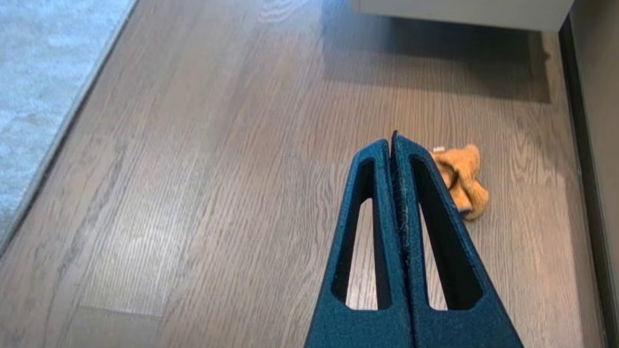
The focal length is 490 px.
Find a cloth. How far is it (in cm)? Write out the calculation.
Position in the image: (464, 178)
Edges: (453, 148), (482, 213)
Size in pixels = √((482 - 453)² + (213 - 148)²) = 71 px
True size ≈ 11.4 cm
Depth = focal length × true size / size in pixels = 490 × 11.4 / 71 = 78.7 cm
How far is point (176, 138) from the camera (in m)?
0.869
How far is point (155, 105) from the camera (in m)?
0.908
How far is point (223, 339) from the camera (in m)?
0.690
